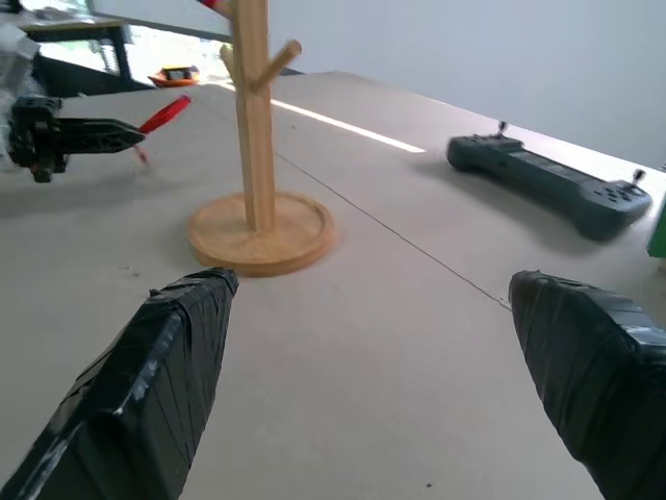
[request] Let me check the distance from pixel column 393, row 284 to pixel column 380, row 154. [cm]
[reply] 26.2 cm
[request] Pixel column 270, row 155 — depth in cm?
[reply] 32.0 cm
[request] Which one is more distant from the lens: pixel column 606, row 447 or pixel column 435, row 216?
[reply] pixel column 435, row 216
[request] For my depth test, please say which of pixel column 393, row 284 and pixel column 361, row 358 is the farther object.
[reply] pixel column 393, row 284
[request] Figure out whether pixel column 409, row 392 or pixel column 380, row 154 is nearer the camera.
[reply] pixel column 409, row 392
